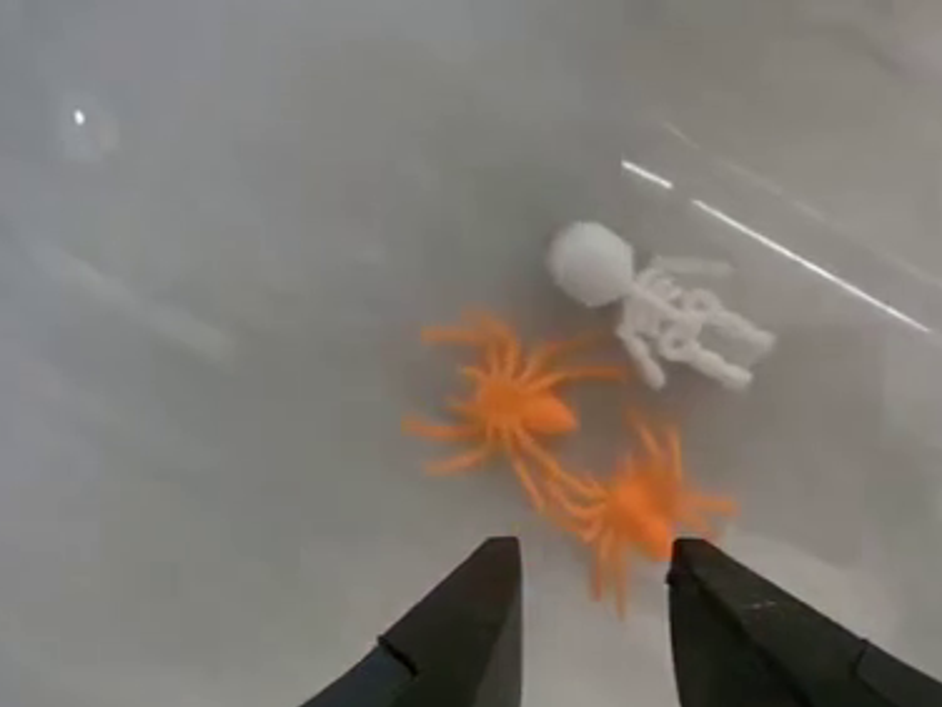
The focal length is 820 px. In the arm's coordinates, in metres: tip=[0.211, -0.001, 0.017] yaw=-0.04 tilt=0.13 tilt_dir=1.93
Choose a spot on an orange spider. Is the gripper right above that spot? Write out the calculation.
Orange spider: pixel (517, 409)
Spot straight below the gripper: (609, 523)
Error right in the picture ≈ -0.015 m
Error up in the picture ≈ 0.018 m
Picture right, in the arm's axes = (cos(yaw), sin(yaw)) = (cos(-0.04), sin(-0.04)) = (0.999, -0.040)
Picture up, in the arm's axes = (-sin(yaw), cos(yaw)) = (0.040, 0.999)
Move = error right · picture right + error up · picture up = -0.015 · (0.999, -0.040) + 0.018 · (0.040, 0.999) = (-0.014, 0.019) m
Target = tip + move = (0.211, -0.001) + (-0.014, 0.019) = (0.197, 0.018) m
Length of the move = √((-0.014)² + 0.019²) = 0.024 m
Lined up (within 0.02 m)? 0.024 ≥ 0.02, so no
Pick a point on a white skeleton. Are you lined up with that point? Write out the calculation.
White skeleton: pixel (667, 314)
Spot straight below the gripper: (609, 523)
Error right in the picture ≈ 0.008 m
Error up in the picture ≈ 0.034 m
Picture right, in the arm's axes = (cos(yaw), sin(yaw)) = (cos(-0.04), sin(-0.04)) = (0.999, -0.040)
Picture up, in the arm's axes = (-sin(yaw), cos(yaw)) = (0.040, 0.999)
Move = error right · picture right + error up · picture up = 0.008 · (0.999, -0.040) + 0.034 · (0.040, 0.999) = (0.009, 0.034) m
Target = tip + move = (0.211, -0.001) + (0.009, 0.034) = (0.220, 0.033) m
Length of the move = √(0.009² + 0.034²) = 0.035 m
Lined up (within 0.02 m)? 0.035 ≥ 0.02, so no
